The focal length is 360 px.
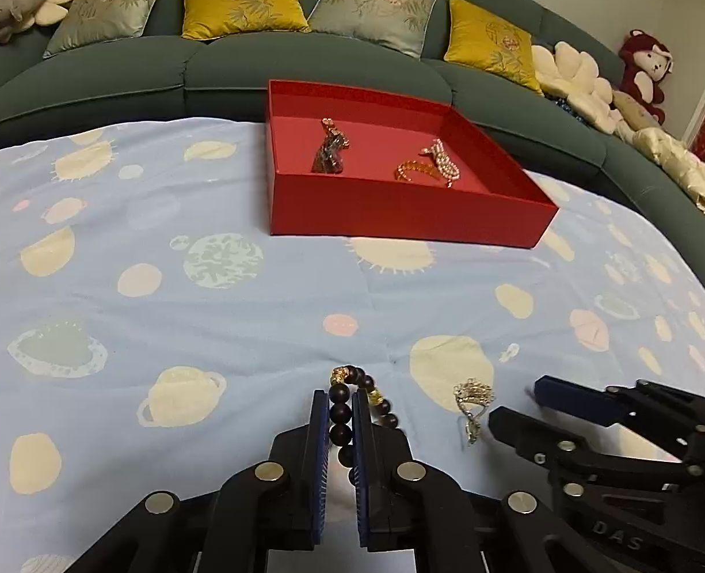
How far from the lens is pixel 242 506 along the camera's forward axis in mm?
62

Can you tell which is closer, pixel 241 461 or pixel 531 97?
pixel 241 461

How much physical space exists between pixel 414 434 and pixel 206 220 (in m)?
0.20

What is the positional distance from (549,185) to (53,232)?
580 millimetres

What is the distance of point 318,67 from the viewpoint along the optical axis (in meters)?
0.77

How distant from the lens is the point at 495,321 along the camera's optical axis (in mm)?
228

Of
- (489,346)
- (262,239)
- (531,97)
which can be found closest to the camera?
(489,346)

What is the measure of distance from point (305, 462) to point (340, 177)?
0.567ft

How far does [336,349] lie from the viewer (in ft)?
0.61

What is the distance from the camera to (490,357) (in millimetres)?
205

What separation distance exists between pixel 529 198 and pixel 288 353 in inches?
10.55

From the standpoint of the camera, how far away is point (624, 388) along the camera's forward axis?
0.14 m

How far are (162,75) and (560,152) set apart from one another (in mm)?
1185

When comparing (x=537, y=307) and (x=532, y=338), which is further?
(x=537, y=307)

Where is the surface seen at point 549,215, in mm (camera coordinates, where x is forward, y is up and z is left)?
(274, 65, -171)

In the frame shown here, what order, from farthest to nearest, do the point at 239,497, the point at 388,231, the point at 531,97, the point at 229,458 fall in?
the point at 531,97
the point at 388,231
the point at 229,458
the point at 239,497

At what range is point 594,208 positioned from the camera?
0.45 meters

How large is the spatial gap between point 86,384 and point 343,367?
0.437 feet

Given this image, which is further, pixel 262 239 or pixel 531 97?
pixel 531 97

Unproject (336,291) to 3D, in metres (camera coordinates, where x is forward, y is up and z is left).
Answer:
(0.216, -0.003, 0.010)

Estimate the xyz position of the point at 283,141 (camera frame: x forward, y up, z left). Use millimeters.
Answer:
(344, 151, 70)

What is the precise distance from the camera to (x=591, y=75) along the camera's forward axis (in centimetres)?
124.3

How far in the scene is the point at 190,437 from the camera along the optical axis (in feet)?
0.45
